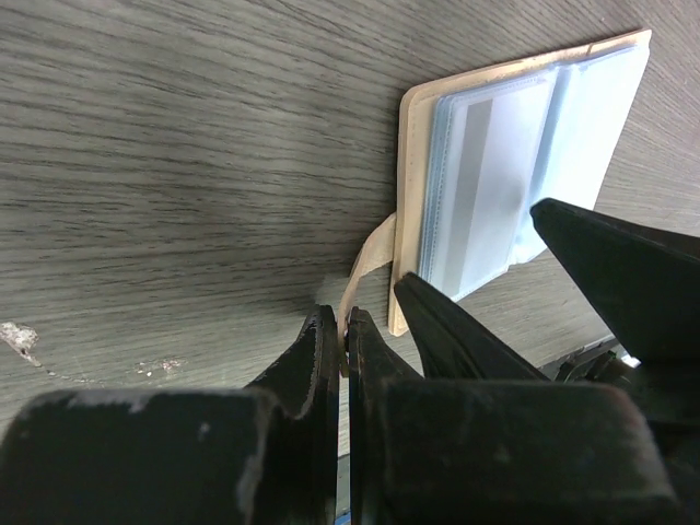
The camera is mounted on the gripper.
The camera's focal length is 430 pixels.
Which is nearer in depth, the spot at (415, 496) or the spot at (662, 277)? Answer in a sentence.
Pretty sure it's the spot at (415, 496).
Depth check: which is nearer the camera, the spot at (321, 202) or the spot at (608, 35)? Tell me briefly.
The spot at (321, 202), it seems.
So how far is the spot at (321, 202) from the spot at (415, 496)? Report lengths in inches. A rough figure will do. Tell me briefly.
Close to 4in.
